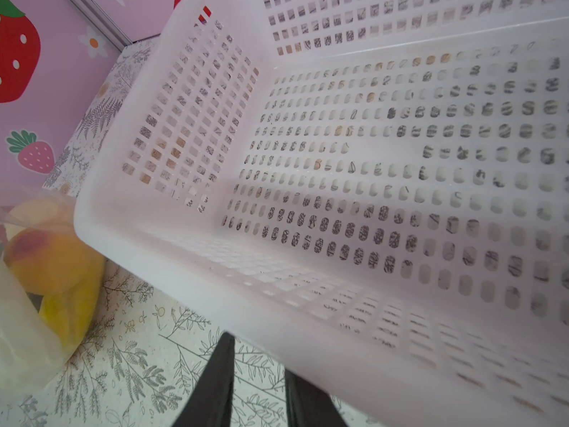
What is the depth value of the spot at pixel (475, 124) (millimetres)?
Roughly 178mm.

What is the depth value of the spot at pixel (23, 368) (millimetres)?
Roughly 168mm.

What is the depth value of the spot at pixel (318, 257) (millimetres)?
Roughly 188mm.

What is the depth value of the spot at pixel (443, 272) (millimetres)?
Roughly 158mm.

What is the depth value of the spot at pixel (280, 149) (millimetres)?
Roughly 235mm.

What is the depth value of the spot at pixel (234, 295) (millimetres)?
Roughly 90mm.

